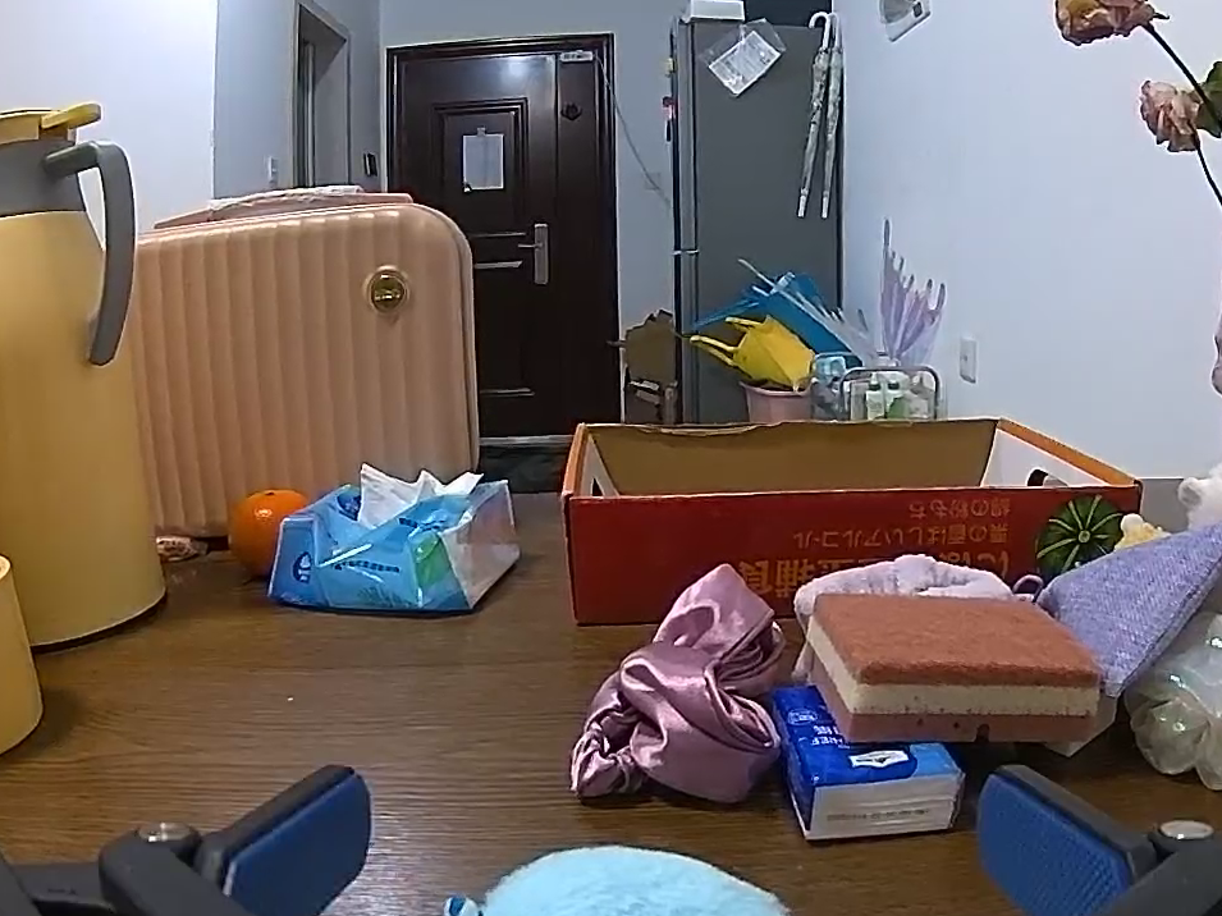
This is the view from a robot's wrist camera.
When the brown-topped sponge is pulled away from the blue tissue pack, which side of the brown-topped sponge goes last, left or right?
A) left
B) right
A
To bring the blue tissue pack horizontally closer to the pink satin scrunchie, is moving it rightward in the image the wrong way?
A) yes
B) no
B
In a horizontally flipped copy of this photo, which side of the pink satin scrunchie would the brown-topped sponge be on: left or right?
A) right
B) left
B
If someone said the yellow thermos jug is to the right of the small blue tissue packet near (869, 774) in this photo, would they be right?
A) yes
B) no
B
